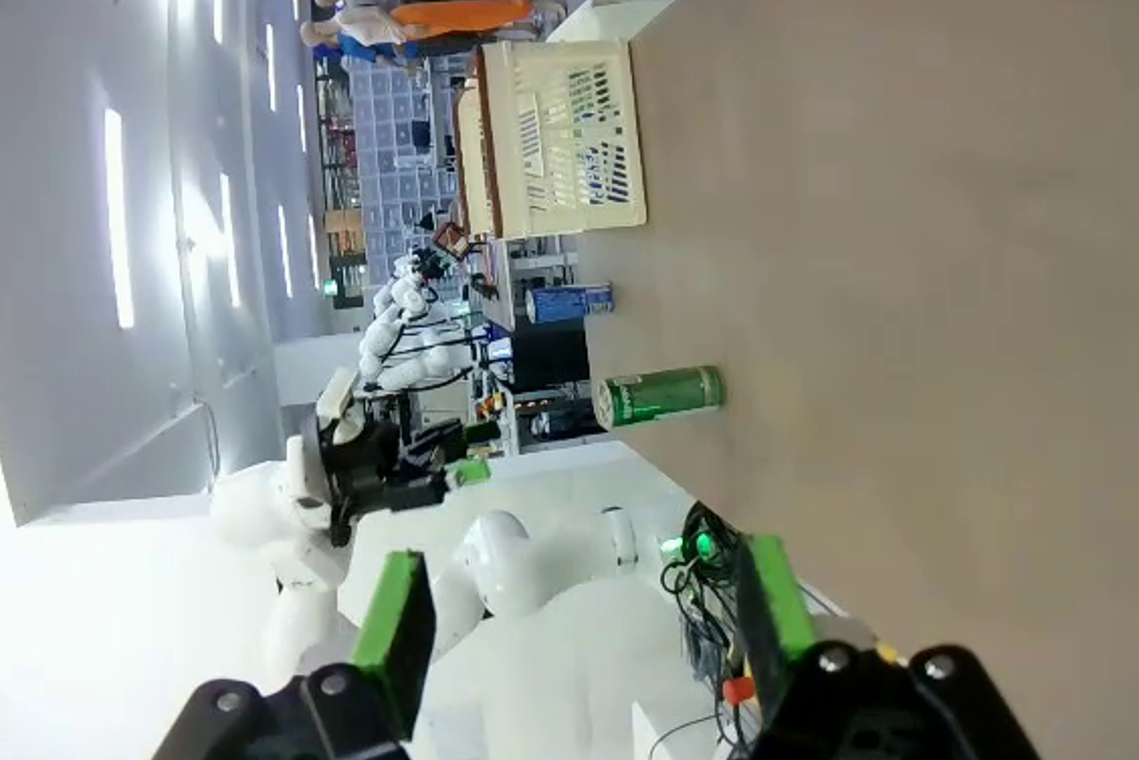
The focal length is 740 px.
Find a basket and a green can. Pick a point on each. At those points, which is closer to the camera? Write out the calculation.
Basket: pixel (562, 142), depth ≈ 85.7 cm
Green can: pixel (661, 397), depth ≈ 70.5 cm
Comparison: 70.5 < 85.7
Closer to the camera: green can
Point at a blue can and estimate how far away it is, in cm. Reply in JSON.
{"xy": [570, 304], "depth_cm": 105.4}
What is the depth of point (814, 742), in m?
0.081
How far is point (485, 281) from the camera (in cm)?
324.0
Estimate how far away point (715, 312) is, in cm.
73.4
